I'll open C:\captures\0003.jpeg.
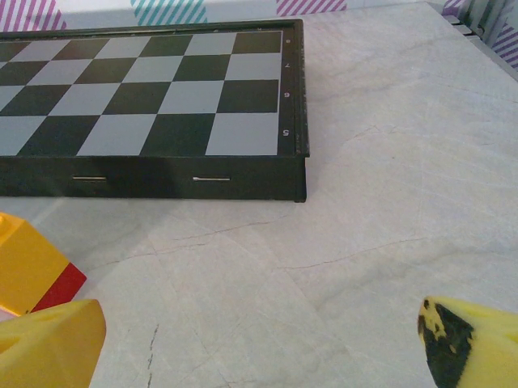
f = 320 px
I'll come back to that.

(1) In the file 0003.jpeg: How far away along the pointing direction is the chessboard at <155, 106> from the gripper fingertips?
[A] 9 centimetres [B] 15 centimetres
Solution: [B] 15 centimetres
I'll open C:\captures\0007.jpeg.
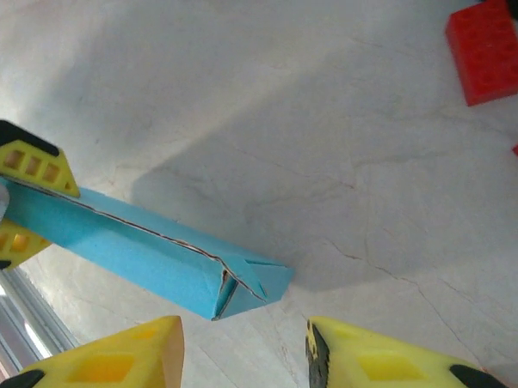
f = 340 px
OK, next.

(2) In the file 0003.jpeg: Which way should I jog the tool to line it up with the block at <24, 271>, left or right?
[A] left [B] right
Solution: [A] left
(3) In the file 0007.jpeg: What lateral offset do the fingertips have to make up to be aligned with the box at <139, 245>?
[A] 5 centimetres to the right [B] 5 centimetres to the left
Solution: [B] 5 centimetres to the left
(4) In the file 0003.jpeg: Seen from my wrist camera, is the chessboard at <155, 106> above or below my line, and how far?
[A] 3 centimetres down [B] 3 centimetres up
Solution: [B] 3 centimetres up
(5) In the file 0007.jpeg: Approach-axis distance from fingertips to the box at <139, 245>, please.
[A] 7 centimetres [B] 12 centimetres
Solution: [A] 7 centimetres
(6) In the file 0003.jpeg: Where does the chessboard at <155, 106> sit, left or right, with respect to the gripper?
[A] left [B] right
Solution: [A] left
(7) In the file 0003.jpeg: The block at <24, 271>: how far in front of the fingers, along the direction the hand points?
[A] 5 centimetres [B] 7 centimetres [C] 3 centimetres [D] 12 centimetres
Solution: [A] 5 centimetres
